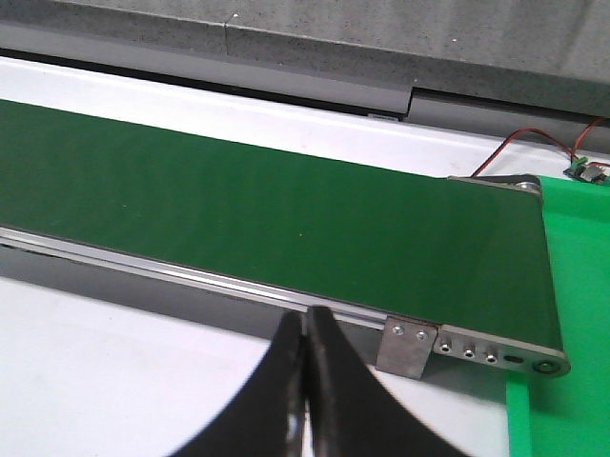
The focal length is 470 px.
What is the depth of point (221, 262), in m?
0.333
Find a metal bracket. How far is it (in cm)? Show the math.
Pixel: (407, 340)
Edges: (381, 341), (429, 353)
Apparent size = sqrt((429 - 381)^2 + (353 - 341)^2) = 49 px
Physical size: about 3.3 cm
Distance = focal length * physical size / apparent size = 470 * 3.3 / 49 = 31.7 cm
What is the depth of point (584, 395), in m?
0.342
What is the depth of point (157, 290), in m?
0.373
